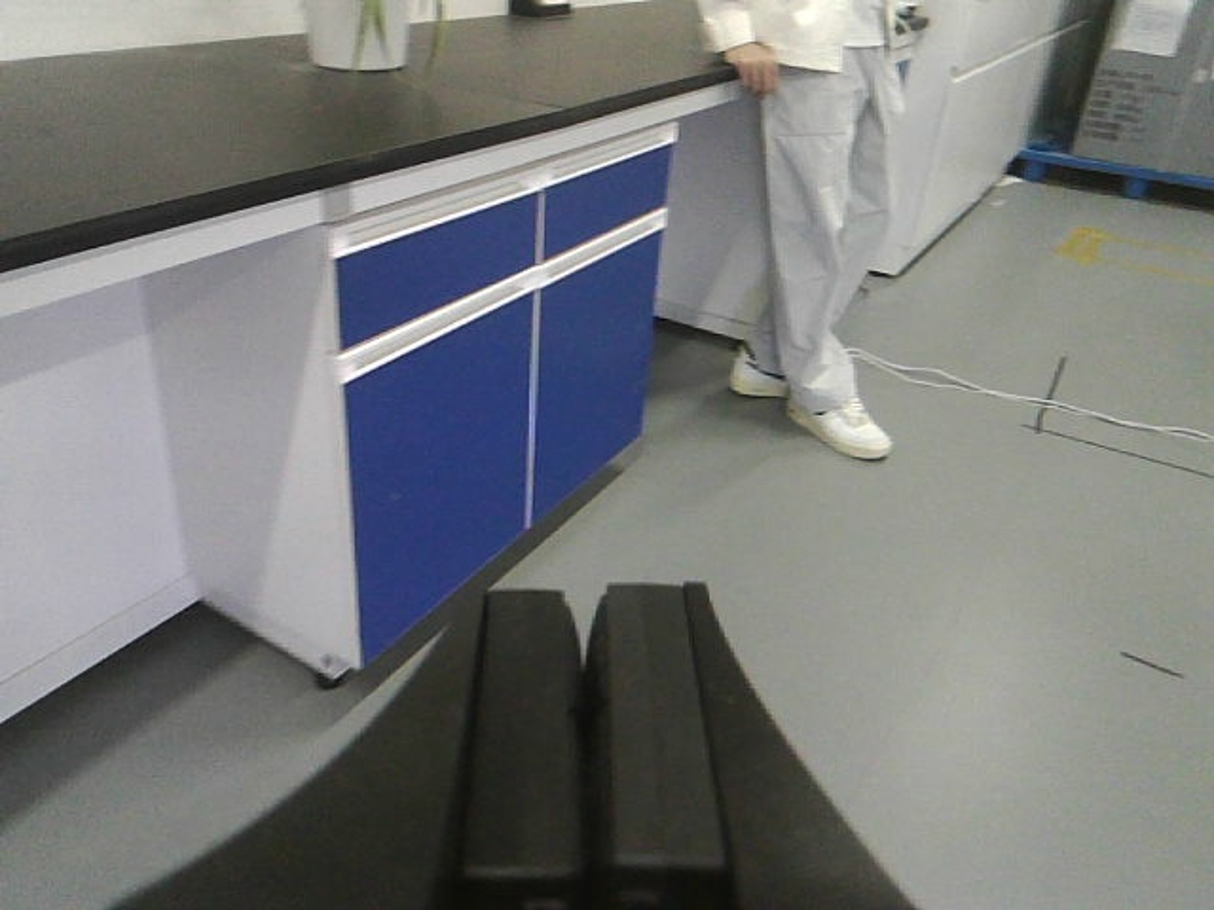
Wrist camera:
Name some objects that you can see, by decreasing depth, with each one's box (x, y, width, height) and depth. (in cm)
white cable: [846, 347, 368, 95]; 236.7 cm
white shoe: [728, 347, 61, 51]; 219.6 cm
white shoe: [787, 398, 105, 63]; 200.5 cm
blue and white cabinet: [330, 127, 343, 537]; 130.1 cm
black object: [457, 592, 127, 318]; 8.1 cm
black object: [586, 586, 144, 324]; 7.8 cm
black object: [681, 584, 231, 326]; 7.7 cm
black object: [120, 603, 364, 307]; 7.5 cm

